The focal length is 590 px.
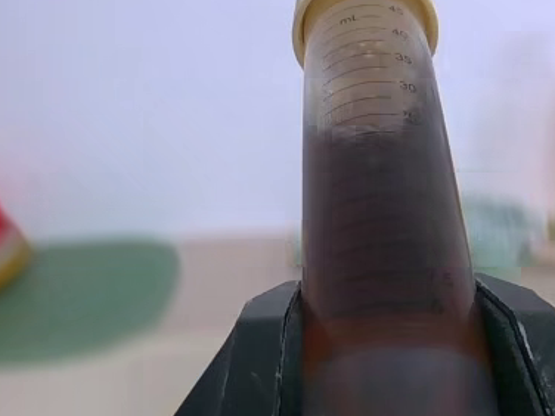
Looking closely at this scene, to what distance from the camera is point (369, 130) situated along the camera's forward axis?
0.310 feet

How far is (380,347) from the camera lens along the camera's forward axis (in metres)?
0.074

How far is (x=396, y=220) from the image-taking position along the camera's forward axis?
3.32 inches

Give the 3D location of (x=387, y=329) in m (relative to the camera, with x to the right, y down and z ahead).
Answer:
(0.014, 0.016, 0.075)

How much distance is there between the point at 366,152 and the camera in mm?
92

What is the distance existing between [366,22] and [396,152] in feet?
0.102

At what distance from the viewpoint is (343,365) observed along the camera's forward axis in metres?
0.075

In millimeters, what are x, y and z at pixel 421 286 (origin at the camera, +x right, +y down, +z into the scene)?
(20, 11, 78)

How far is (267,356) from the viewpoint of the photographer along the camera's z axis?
0.073m

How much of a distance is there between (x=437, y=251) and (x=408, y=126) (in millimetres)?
24

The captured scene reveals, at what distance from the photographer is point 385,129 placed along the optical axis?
0.094 m

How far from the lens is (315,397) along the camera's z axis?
0.076 m

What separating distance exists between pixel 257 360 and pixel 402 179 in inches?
1.41

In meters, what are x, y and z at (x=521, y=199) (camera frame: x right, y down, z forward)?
(0.246, -0.009, 0.571)

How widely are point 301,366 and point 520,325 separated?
0.097ft

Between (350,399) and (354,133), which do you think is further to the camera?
(354,133)

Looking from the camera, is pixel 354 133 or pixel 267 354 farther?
pixel 354 133

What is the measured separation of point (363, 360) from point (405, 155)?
34 mm

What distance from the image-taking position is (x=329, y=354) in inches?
3.05

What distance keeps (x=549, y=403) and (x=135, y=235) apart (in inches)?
21.87
